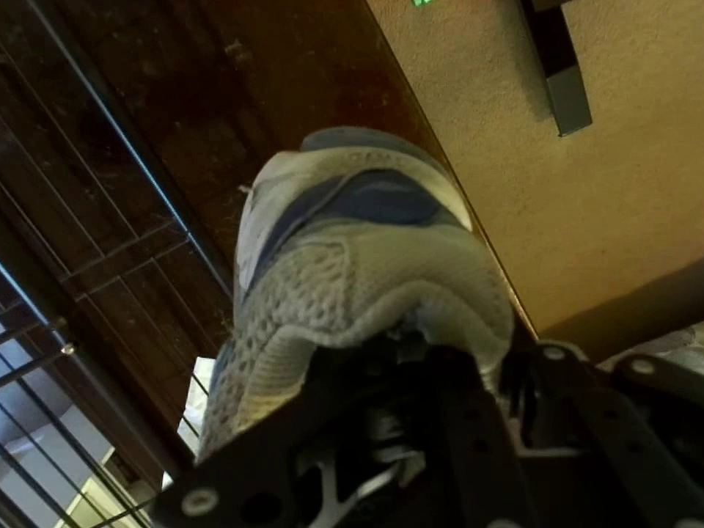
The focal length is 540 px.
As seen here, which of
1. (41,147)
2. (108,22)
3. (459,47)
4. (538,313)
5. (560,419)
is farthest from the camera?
(538,313)

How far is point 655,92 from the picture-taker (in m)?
1.234

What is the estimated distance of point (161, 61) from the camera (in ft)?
1.634

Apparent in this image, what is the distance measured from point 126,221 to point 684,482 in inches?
21.69

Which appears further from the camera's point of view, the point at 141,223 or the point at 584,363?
the point at 141,223

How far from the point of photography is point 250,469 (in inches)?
3.56

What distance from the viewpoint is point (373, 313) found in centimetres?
12.5

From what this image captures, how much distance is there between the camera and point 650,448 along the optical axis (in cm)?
8.6

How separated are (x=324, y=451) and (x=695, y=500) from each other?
0.194ft

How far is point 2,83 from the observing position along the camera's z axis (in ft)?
1.678

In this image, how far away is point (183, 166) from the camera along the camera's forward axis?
1.731 feet

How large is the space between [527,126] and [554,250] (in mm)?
331

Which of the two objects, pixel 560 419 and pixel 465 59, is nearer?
pixel 560 419

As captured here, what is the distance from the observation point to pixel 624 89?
1.235 metres

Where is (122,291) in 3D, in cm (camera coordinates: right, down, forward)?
(-24.0, 2.9, 57.6)

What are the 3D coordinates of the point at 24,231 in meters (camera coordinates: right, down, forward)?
(-0.329, -0.033, 0.558)

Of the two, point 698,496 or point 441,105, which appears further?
point 441,105

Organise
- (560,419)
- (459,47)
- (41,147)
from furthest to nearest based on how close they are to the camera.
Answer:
(459,47), (41,147), (560,419)

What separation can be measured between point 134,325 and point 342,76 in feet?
1.118

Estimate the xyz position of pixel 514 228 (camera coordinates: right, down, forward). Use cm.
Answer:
(41.5, -9.1, 135.5)

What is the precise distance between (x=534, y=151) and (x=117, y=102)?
1.101m

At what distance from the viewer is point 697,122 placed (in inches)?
49.30

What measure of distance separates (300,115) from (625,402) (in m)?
0.455
